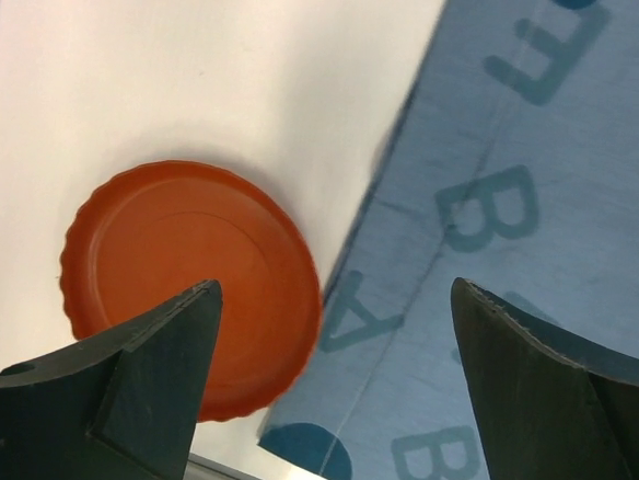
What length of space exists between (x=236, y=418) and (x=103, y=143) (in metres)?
0.201

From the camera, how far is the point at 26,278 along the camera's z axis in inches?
12.23

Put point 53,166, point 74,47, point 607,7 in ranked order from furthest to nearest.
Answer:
point 53,166
point 74,47
point 607,7

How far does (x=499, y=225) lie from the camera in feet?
0.807

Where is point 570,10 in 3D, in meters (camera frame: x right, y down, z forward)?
(0.132, -0.120, 0.217)

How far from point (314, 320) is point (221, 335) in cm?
6.8

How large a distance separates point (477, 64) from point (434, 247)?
0.105 m

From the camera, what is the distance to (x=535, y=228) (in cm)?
24.3

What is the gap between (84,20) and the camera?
26.2cm

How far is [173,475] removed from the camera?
11.0 cm

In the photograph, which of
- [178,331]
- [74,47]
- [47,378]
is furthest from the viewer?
[74,47]

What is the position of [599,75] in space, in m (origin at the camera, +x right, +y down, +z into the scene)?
(0.150, -0.088, 0.221)

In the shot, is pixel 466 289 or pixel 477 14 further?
pixel 477 14

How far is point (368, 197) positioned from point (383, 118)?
47 mm

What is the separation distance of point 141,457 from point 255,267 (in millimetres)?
188

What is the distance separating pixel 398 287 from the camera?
10.44 inches

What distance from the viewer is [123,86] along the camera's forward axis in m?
0.267

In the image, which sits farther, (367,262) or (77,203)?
(77,203)

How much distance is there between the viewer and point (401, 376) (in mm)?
278

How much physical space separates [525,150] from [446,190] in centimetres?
4.8

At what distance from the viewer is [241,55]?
251 millimetres

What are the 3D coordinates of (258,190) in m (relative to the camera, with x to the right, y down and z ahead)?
(-0.037, -0.030, 0.259)

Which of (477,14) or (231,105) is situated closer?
(477,14)
